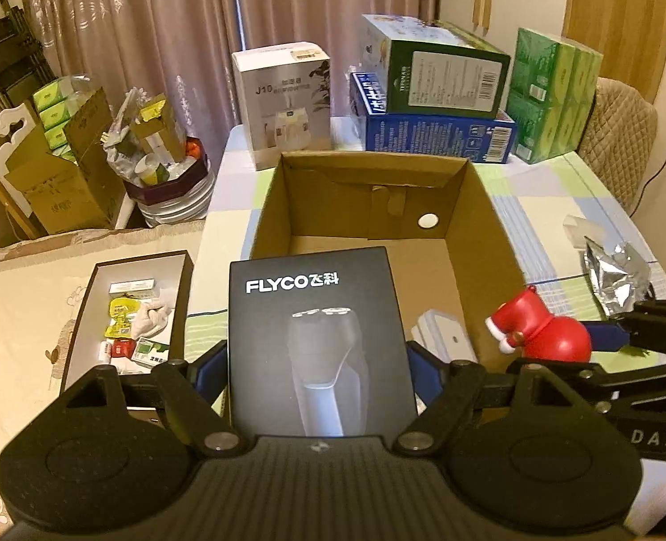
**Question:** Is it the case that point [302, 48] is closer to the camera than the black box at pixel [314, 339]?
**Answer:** No.

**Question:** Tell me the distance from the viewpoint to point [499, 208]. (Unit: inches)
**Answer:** I'd estimate 18.6 in.

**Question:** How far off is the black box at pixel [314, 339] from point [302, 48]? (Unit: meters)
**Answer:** ~0.478 m

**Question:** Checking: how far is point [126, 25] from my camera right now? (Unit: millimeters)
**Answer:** About 918 mm from the camera.

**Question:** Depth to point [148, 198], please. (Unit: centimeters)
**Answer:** 92.5 cm from the camera.

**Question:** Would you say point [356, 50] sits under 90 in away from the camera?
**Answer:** Yes.

